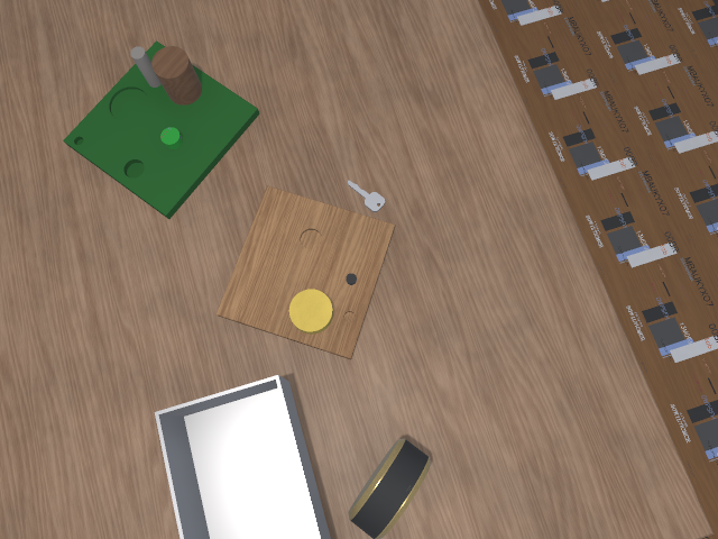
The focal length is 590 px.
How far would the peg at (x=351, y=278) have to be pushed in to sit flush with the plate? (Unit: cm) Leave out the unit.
0.7
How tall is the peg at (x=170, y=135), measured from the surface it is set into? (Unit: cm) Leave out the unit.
1.1
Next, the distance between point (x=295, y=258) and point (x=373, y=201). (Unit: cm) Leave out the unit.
10.5
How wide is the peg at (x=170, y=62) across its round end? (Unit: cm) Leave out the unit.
3.9
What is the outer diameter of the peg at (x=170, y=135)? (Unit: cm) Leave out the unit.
2.1
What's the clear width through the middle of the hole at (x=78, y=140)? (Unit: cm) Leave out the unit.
1.0
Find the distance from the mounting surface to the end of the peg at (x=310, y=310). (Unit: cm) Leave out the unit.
1.6
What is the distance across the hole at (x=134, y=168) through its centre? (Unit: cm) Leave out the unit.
2.2
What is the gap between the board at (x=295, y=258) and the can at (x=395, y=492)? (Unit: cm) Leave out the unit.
9.2
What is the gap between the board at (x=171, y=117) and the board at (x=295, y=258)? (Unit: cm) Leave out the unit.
6.5
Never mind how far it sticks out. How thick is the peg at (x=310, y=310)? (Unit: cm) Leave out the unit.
4.3
